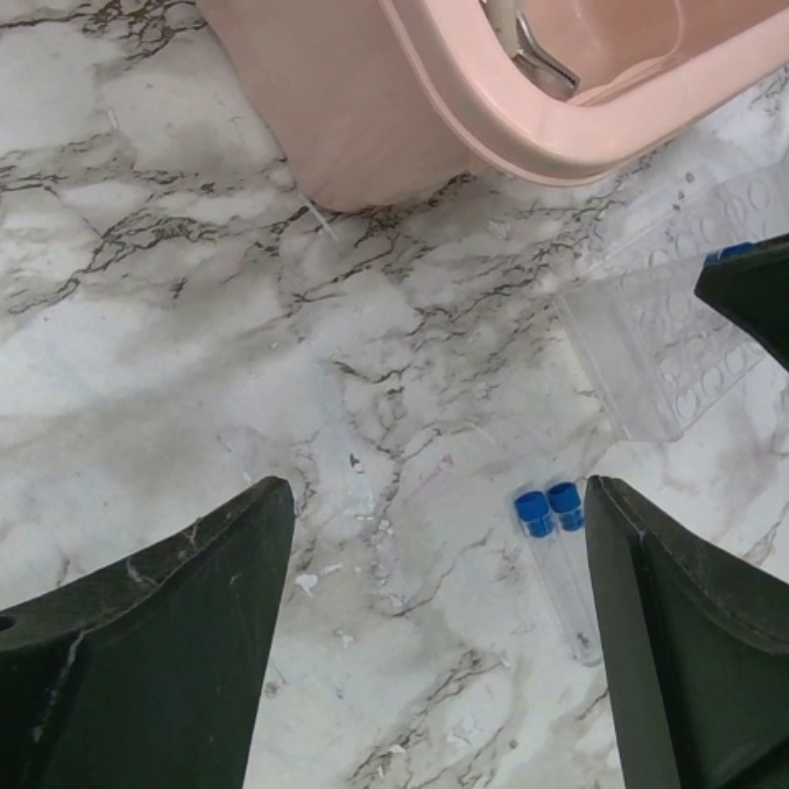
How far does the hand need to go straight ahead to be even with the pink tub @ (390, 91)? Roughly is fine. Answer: 7 centimeters forward.
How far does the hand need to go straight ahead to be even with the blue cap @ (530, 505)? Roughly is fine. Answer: 8 centimeters forward.
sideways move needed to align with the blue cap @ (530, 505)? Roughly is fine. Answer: 3 centimeters to the right, approximately.
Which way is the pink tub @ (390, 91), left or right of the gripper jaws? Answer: My answer: left.
